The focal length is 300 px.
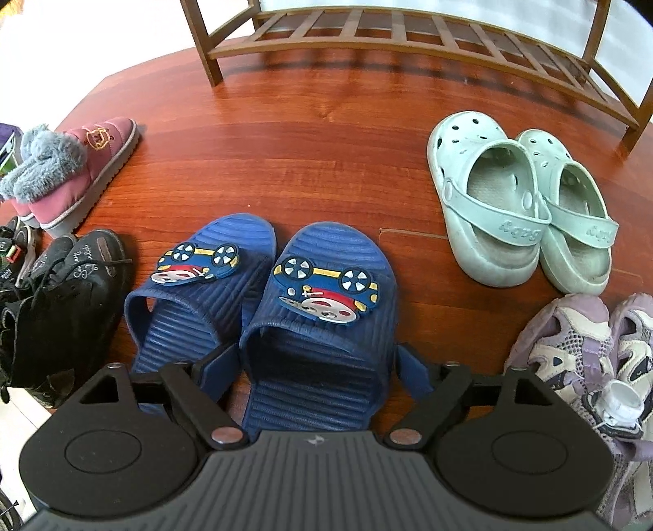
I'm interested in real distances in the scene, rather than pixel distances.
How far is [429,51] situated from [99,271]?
41.7 centimetres

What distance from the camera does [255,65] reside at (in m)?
0.387

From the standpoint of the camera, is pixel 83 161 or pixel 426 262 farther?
pixel 83 161

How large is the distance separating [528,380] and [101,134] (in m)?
0.432

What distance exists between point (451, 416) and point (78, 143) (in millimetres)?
380

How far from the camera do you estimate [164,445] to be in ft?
0.157

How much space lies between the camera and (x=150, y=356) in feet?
0.576

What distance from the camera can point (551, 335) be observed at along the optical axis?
0.148 m

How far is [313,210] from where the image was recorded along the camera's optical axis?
0.239 m

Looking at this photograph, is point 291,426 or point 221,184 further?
point 221,184

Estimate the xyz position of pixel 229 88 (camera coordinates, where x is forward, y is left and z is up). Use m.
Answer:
(0.358, 0.124, 0.259)

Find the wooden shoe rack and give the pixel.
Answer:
(408, 36)

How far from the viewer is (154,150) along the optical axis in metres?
0.313

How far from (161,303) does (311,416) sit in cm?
13.1

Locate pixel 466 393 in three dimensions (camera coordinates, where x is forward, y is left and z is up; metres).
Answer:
(0.072, -0.041, -0.033)

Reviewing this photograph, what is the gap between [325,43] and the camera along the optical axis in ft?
0.983

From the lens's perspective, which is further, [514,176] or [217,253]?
[514,176]

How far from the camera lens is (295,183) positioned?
0.255m
